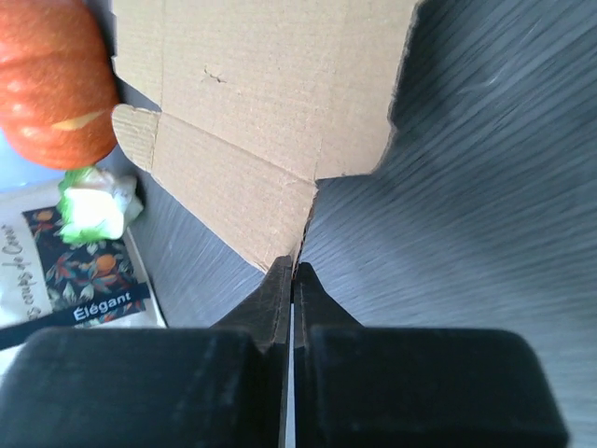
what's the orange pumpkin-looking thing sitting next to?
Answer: the brown cardboard
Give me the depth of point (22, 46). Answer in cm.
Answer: 35.5 cm
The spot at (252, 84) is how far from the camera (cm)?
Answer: 17.3 cm
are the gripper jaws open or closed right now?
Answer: The gripper is closed, with its tips together at the cardboard edge.
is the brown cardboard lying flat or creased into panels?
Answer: It's creased into panels, with flaps bent along the fold lines.
